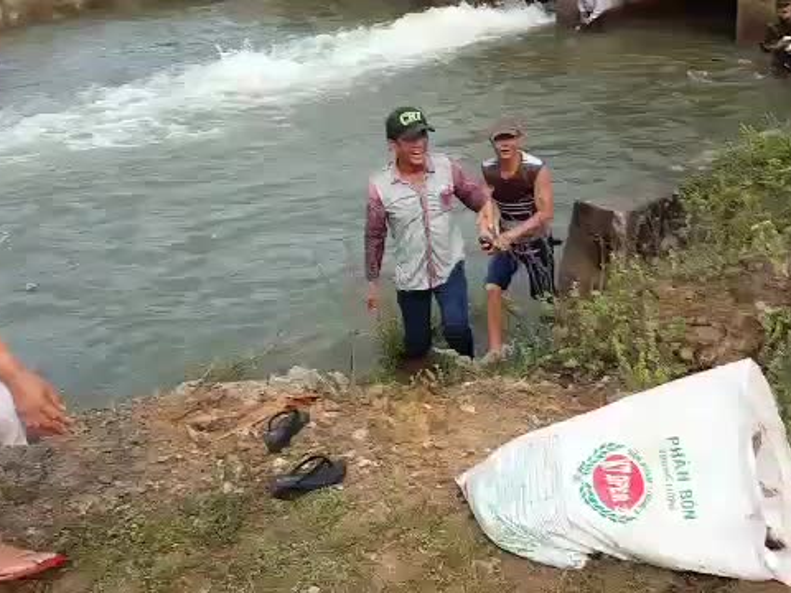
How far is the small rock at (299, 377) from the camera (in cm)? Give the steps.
Edge pixels: (267, 378), (324, 382)
Actual size: about 29.6 cm
Apparent size = sqrt((324 - 267)^2 + (382 - 378)^2) = 57 px
Focal length: about 980 px
Depth = focal length * actual size / apparent size = 980 * 29.6 / 57 = 508.9 cm
